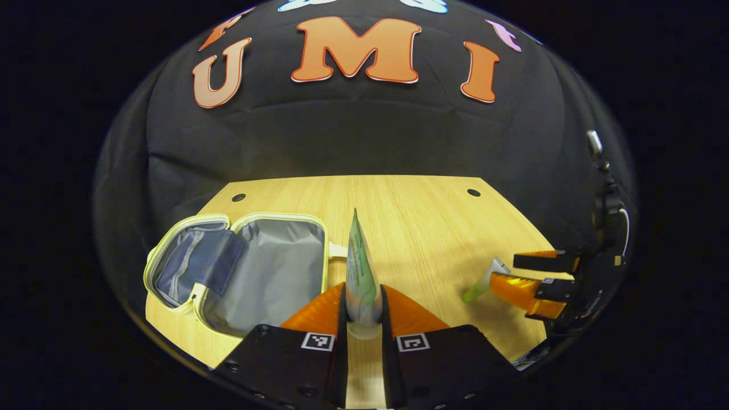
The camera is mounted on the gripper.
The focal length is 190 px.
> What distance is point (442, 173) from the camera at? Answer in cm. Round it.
67 cm
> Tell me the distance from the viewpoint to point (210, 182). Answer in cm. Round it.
58 cm
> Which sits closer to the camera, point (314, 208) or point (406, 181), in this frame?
point (314, 208)
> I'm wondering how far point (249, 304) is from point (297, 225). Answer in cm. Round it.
22 cm
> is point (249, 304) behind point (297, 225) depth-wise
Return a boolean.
false
